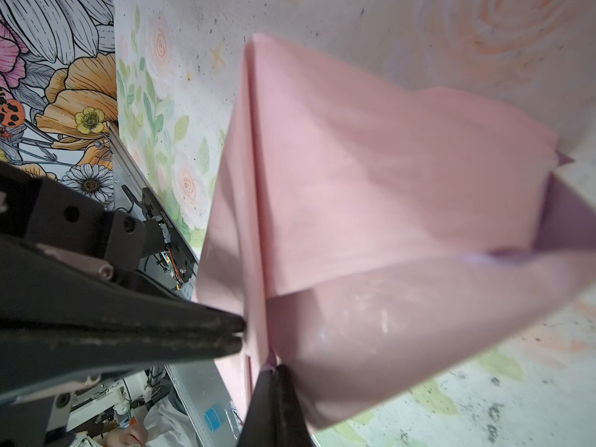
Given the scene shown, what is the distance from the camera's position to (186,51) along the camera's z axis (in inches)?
12.04

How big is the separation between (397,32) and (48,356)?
0.702 ft

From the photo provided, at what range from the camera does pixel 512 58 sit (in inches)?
5.39

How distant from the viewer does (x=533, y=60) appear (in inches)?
5.23

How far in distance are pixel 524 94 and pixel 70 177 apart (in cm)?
80.3

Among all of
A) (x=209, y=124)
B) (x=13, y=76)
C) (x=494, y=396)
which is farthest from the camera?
(x=13, y=76)

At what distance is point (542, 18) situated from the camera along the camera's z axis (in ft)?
0.423

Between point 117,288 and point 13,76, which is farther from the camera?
point 13,76

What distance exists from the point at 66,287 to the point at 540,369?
0.229 m

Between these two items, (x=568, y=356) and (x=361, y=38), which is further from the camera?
(x=361, y=38)

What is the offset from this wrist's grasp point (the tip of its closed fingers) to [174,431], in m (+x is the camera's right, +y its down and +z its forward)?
(-0.440, 0.649, 0.738)

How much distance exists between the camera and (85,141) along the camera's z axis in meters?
0.548

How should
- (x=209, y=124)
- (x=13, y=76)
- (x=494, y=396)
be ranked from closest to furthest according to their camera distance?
(x=494, y=396), (x=209, y=124), (x=13, y=76)

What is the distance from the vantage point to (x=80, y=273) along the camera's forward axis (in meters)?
0.063

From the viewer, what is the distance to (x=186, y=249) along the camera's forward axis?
431mm

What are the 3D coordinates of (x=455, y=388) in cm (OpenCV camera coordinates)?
(11.1, 11.1, 18.6)

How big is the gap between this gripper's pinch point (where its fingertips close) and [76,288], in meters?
0.070

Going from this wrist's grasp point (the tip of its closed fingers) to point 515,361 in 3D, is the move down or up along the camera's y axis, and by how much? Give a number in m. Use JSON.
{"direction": "down", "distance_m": 0.022}

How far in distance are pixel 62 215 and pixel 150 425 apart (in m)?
1.160

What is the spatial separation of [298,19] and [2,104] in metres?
0.590

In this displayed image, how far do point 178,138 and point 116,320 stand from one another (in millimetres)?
361

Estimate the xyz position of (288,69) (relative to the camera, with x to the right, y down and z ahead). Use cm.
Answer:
(-0.3, -3.1, 5.6)

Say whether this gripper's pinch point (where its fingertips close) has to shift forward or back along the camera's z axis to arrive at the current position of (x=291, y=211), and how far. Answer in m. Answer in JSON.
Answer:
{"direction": "back", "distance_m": 0.029}

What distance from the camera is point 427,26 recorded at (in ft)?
0.507

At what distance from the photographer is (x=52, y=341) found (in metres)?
0.056

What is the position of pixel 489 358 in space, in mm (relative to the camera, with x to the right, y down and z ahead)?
(121, 81, 168)

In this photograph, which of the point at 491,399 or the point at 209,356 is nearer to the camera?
the point at 209,356
